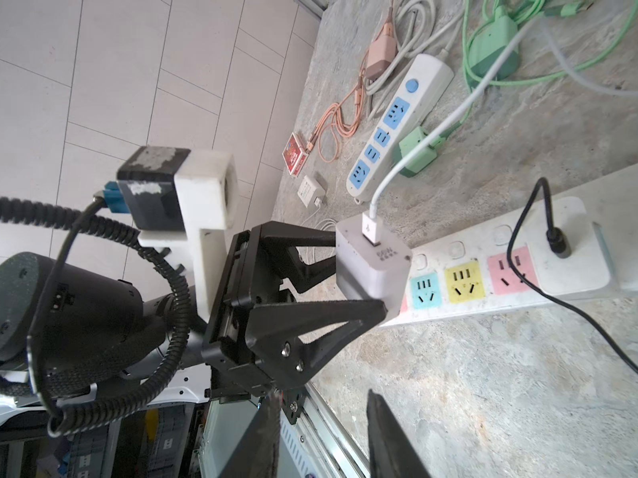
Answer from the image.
depth of the teal socket at (425, 290):
294 mm
the strip at (584, 255) depth value:
153 mm
distance pixel (571, 140) to the white plug at (371, 269):
234 mm
the teal socket at (425, 290) ↔ the strip at (584, 255) distance:
152 mm
d(pixel (559, 383), pixel (62, 154)):
876 mm
sensor-to-white plug at (371, 269) distance:
154 mm
estimated depth of pixel (571, 140):
239 mm
